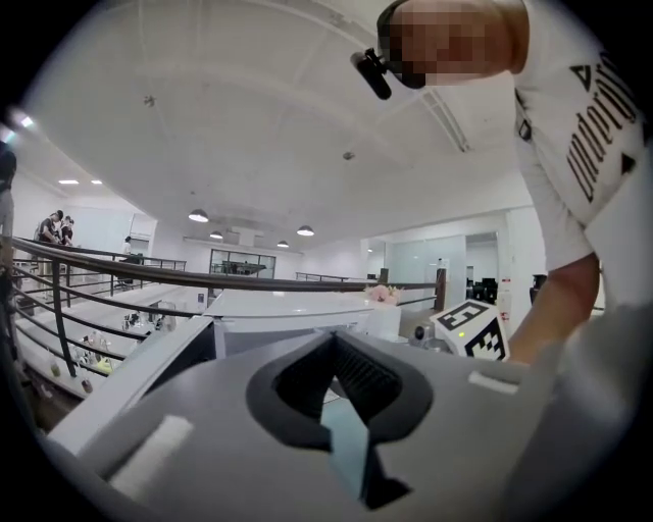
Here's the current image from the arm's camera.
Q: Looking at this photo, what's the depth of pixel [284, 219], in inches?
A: about 245.6 inches
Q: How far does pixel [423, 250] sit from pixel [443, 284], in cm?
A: about 240.9 centimeters
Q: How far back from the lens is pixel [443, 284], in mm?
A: about 2273 millimeters
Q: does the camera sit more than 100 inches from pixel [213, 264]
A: yes
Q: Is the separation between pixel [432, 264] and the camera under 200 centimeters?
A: no
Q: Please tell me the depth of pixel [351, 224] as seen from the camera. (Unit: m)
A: about 4.441 meters
